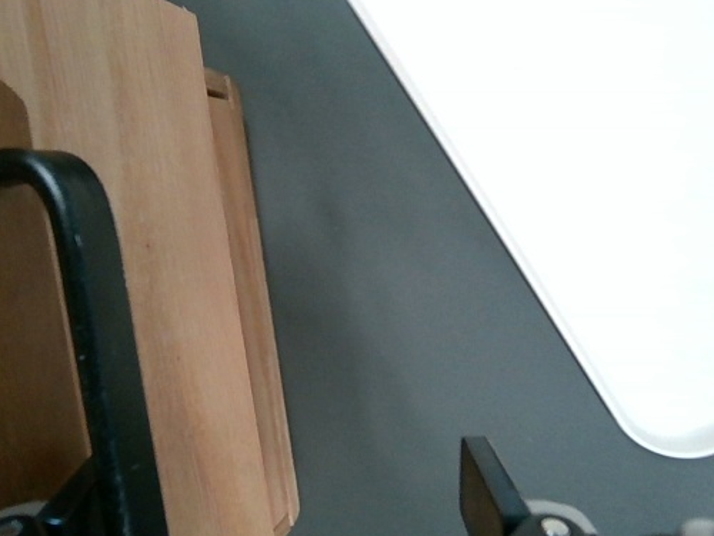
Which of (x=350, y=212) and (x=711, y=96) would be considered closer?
(x=711, y=96)

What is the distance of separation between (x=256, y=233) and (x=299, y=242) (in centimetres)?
3.4

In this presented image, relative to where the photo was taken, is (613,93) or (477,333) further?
(477,333)

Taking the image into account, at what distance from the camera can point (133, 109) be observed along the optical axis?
0.607 feet

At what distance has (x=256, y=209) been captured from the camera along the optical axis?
0.415 m

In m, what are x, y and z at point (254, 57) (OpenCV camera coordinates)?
(-0.075, -0.153, 0.394)

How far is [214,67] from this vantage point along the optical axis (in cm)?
40.6

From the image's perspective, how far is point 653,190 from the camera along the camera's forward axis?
0.324 metres

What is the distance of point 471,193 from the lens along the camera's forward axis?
0.358m

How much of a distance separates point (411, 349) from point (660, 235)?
16.9 cm

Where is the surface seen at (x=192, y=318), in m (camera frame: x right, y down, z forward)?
(-0.061, 0.018, 0.199)

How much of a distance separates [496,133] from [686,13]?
0.379ft

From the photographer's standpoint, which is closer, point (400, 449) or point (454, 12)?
point (454, 12)

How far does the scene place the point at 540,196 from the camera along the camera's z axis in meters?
0.344

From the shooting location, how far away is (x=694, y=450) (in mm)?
334

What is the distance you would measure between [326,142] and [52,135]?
0.249 meters

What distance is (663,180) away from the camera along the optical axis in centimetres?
32.2

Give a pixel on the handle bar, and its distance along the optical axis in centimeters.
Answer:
[99, 330], 11.0 centimeters
